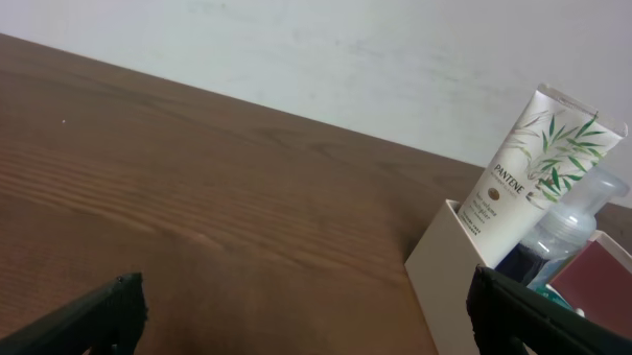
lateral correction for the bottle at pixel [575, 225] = right
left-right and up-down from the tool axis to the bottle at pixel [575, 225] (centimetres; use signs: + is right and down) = 22.5, 9.1
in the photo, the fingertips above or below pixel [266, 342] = above
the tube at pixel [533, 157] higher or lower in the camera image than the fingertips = higher
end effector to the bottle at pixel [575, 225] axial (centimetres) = 15.7
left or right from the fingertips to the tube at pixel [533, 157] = right
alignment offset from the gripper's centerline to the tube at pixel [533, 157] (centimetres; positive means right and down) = 17.1, 2.9
